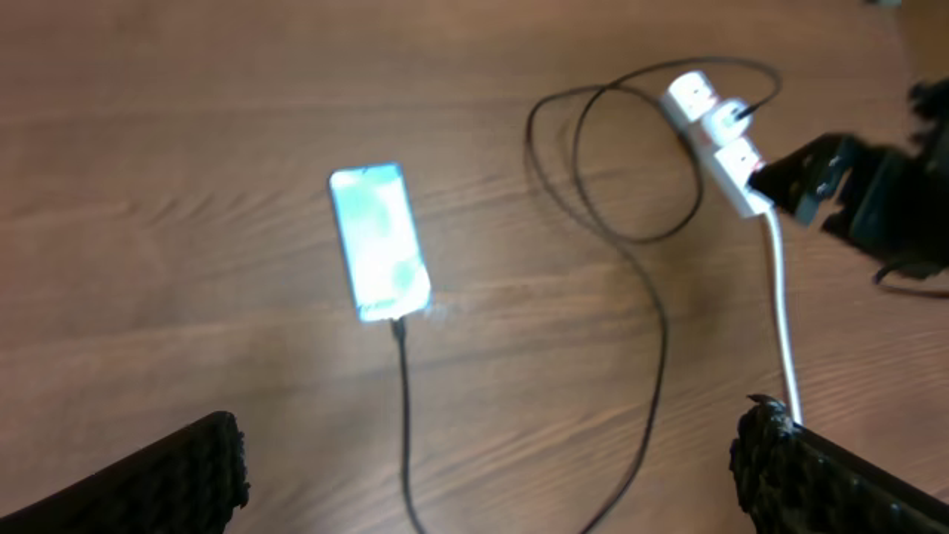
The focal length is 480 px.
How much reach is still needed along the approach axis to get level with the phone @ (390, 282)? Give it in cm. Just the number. 36.5
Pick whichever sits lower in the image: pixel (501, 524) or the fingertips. pixel (501, 524)
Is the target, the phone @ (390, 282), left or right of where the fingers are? left
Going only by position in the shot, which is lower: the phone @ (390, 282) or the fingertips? the fingertips
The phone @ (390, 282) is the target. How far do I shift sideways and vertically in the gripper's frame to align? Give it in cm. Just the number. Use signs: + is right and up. [-8.7, -15.8]
